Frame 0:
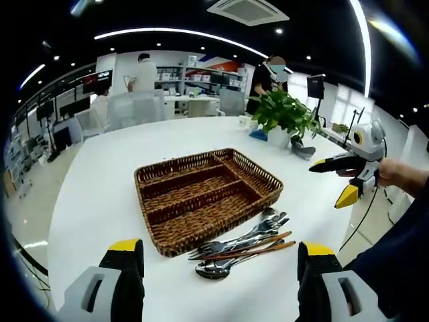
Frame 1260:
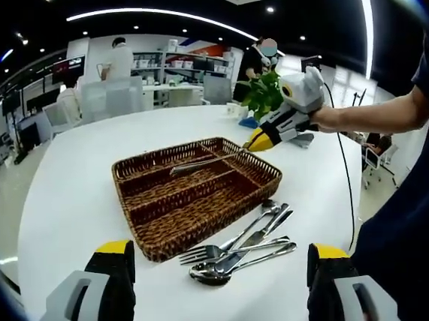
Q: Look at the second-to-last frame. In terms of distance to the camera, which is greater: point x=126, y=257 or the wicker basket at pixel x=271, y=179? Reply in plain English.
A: Farther: the wicker basket at pixel x=271, y=179
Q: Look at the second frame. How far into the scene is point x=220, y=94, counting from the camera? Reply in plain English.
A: Close to 2.219 meters.
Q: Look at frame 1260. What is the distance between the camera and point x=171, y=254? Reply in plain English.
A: It's about 0.204 meters away.
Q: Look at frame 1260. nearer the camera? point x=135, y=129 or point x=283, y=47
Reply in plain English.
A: Point x=135, y=129 is the nearer one.
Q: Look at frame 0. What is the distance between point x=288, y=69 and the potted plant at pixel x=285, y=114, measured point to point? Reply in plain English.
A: ~5.659 meters
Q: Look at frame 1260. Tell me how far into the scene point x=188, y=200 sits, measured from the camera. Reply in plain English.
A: It's roughly 0.305 meters from the lens.
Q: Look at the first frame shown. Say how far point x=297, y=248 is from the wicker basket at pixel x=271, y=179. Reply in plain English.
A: ~0.216 meters
